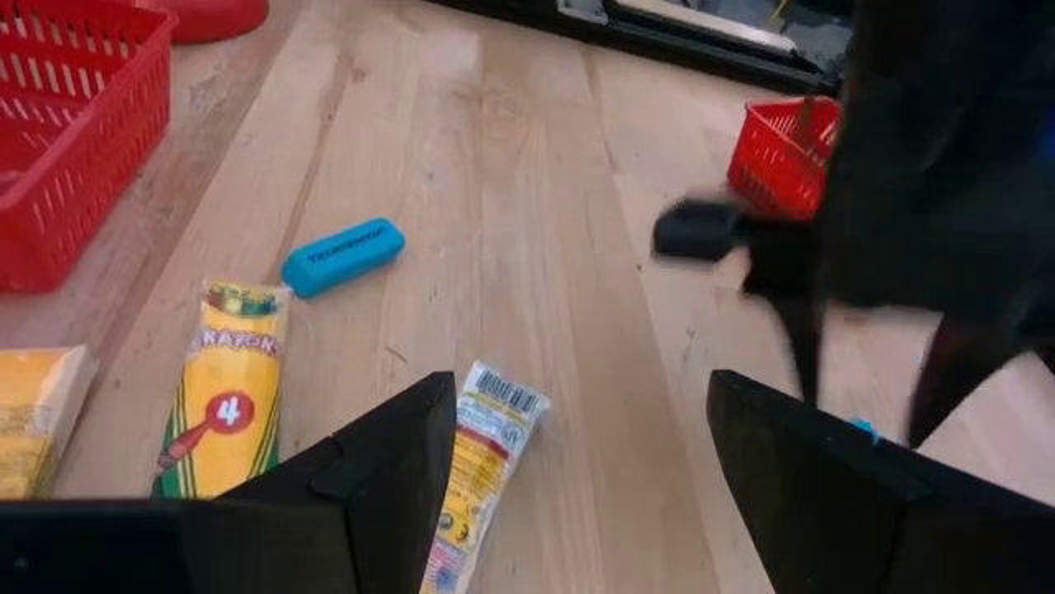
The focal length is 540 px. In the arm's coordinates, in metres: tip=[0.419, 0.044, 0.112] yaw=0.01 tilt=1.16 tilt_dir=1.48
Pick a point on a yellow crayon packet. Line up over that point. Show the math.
Yellow crayon packet: at (45, 373)
Where the gripper would land: (488, 575)
Offset right in the picture: about -0.153 m
Offset up in the picture: about 0.040 m
Picture right, in the arm's axes = (cos(yaw), sin(yaw)) = (cos(0.01), sin(0.01)) = (1.000, 0.010)
Picture up, in the arm's axes = (-sin(yaw), cos(yaw)) = (-0.010, 1.000)
Move = offset right * picture right + offset up * picture up = -0.153 * (1.000, 0.010) + 0.040 * (-0.010, 1.000) = (-0.153, 0.038) m
Goal = tip + move = (0.419, 0.044) + (-0.153, 0.038) = (0.266, 0.082) m
Distance to move = sqrt((-0.153)^2 + 0.038^2) = 0.158 m
Lined up before moving (within 0.02 m)? 0.158 >= 0.02, so no
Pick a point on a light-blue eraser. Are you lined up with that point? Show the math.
Light-blue eraser: at (346, 254)
Where the gripper would land: (488, 575)
Offset right in the picture: about -0.078 m
Offset up in the picture: about 0.127 m
Picture right, in the arm's axes = (cos(yaw), sin(yaw)) = (cos(0.01), sin(0.01)) = (1.000, 0.010)
Picture up, in the arm's axes = (-sin(yaw), cos(yaw)) = (-0.010, 1.000)
Move = offset right * picture right + offset up * picture up = -0.078 * (1.000, 0.010) + 0.127 * (-0.010, 1.000) = (-0.079, 0.126) m
Goal = tip + move = (0.419, 0.044) + (-0.079, 0.126) = (0.340, 0.170) m
Distance to move = sqrt((-0.079)^2 + 0.126^2) = 0.149 m
Lined up (within 0.02 m)? 0.149 >= 0.02, so no
